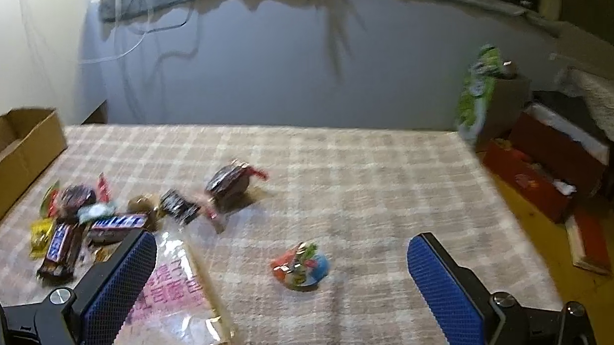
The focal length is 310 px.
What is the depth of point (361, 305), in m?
0.209
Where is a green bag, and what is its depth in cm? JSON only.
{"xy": [476, 92], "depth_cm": 75.2}
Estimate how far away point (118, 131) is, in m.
0.436
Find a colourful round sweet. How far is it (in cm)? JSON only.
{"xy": [300, 267], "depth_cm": 22.9}
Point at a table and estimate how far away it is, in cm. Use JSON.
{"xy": [352, 180], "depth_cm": 34.0}
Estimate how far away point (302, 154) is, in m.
0.383
